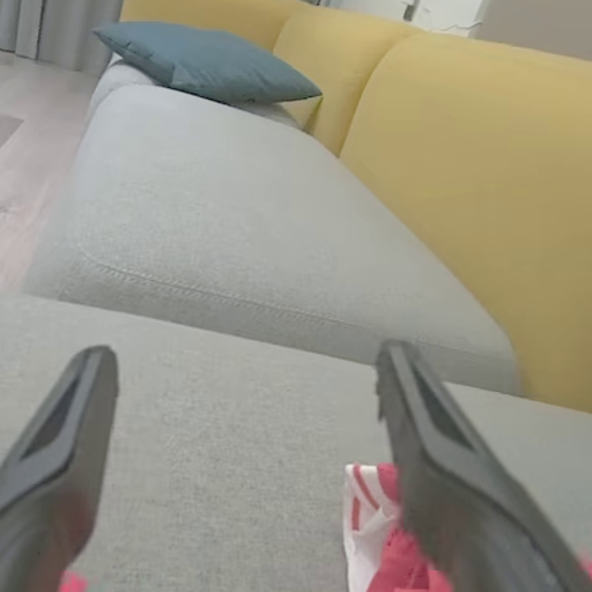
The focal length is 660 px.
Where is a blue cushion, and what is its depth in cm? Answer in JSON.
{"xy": [208, 64], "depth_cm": 167.4}
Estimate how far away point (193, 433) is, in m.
0.36
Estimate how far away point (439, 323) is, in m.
0.74
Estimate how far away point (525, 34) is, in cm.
161.7
